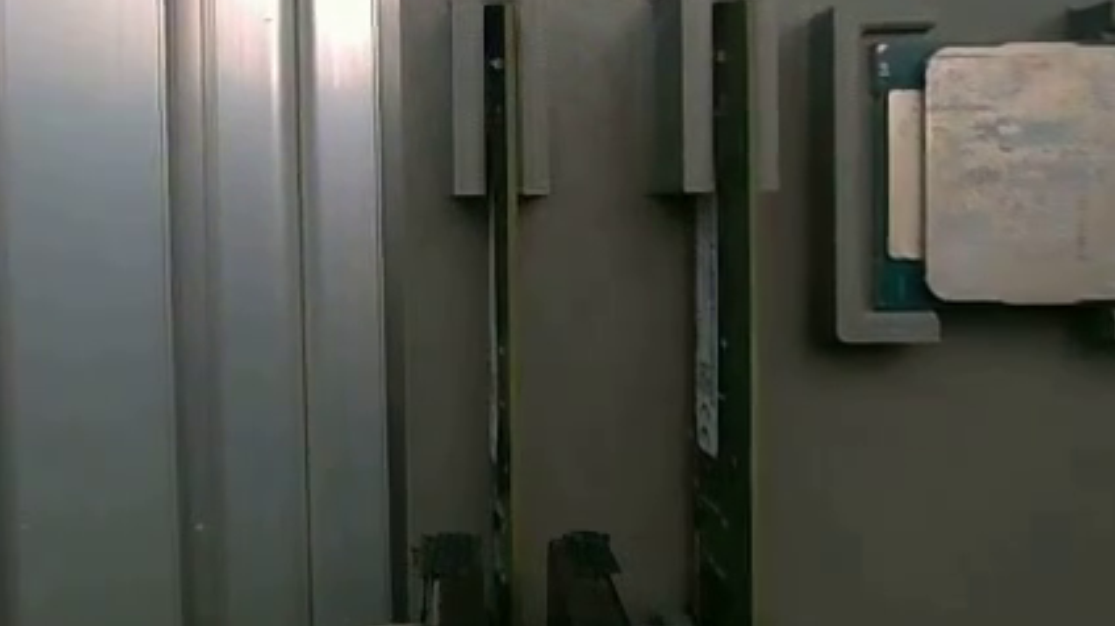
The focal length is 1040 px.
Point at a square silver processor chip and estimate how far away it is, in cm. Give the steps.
Position in the image: (1053, 135)
Edge pixels: (1050, 43), (1050, 303)
Apparent size = 303 − 43 = 260 px
Actual size ≈ 4.3 cm
Depth = focal length × actual size ÷ apparent size = 1040 × 4.3 ÷ 260 = 17.2 cm
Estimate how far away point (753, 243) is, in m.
0.159
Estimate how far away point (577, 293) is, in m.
0.185
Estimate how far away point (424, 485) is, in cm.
18.7
